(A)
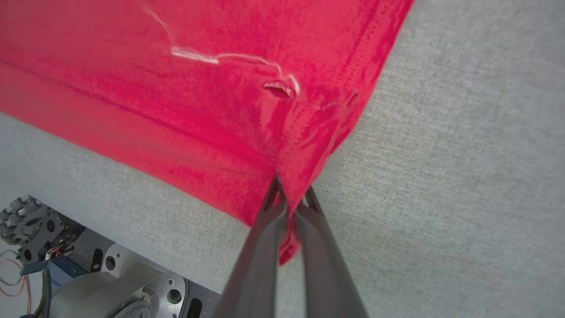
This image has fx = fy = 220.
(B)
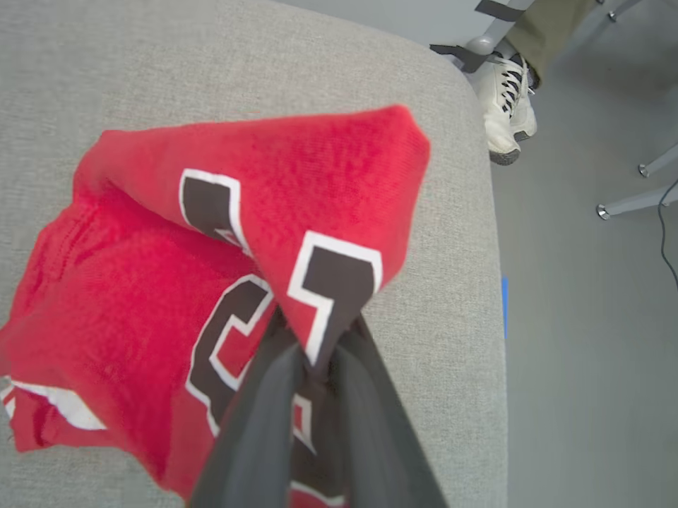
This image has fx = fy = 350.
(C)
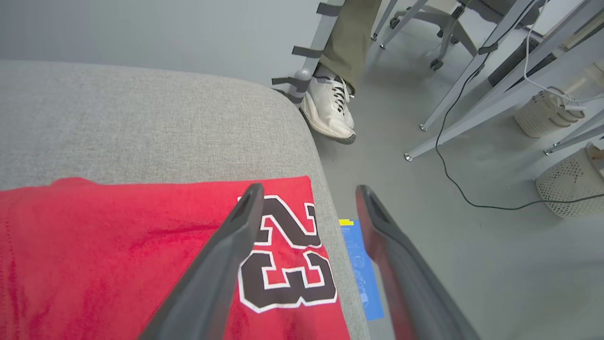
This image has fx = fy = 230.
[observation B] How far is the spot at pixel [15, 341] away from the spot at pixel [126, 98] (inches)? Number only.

6.8

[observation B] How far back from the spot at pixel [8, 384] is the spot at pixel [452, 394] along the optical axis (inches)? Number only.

3.5

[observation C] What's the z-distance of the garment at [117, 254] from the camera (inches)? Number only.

5.9

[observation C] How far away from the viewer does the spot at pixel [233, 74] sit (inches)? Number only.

20.8

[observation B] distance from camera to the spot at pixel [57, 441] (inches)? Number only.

6.6

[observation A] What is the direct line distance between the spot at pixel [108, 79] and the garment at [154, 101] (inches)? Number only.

1.4

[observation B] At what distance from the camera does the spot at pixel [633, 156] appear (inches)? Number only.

45.1

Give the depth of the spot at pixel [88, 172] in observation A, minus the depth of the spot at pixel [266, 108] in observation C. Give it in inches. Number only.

-6.7

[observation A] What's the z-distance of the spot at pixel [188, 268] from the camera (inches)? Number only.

5.7

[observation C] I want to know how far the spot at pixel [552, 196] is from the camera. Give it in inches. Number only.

40.3

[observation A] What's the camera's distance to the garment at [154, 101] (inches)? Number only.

4.8

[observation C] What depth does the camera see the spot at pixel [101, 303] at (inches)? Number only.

5.2

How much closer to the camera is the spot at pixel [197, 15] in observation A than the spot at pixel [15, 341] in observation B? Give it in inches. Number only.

1.0

